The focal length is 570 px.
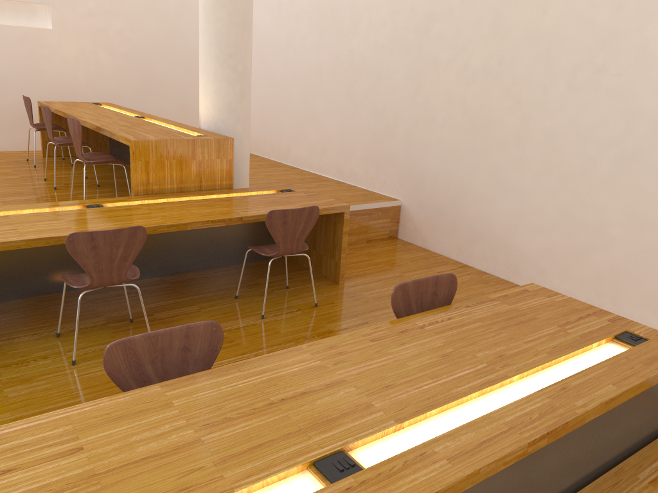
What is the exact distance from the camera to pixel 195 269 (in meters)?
4.29

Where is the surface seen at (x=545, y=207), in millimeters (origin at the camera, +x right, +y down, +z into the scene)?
(1596, -287, 4206)

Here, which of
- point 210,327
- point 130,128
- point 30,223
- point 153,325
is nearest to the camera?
point 210,327

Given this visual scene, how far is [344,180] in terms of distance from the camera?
612cm

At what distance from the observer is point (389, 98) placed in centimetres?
539

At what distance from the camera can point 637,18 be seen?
3.53 meters

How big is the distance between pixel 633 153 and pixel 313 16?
12.5ft

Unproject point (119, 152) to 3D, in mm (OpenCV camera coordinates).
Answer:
(-2383, -1069, 6473)

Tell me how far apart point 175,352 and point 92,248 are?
3.94 feet

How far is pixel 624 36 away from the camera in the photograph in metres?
3.60

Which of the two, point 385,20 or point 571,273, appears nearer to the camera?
point 571,273

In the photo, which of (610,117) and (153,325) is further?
(610,117)

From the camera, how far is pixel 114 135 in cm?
411

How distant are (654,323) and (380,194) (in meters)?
2.70

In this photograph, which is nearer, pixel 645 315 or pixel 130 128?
pixel 645 315

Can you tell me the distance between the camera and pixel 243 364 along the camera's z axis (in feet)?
5.92

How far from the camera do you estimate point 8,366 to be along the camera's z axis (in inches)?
112

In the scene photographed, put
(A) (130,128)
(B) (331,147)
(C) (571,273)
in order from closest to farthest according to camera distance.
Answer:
(C) (571,273)
(A) (130,128)
(B) (331,147)

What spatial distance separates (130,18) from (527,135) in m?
5.17

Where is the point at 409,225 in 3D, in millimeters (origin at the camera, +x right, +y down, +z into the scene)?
(758, -198, 5396)

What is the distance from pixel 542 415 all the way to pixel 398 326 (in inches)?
25.6

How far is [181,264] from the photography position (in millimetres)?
4214

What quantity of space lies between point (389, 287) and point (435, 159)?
1423 mm
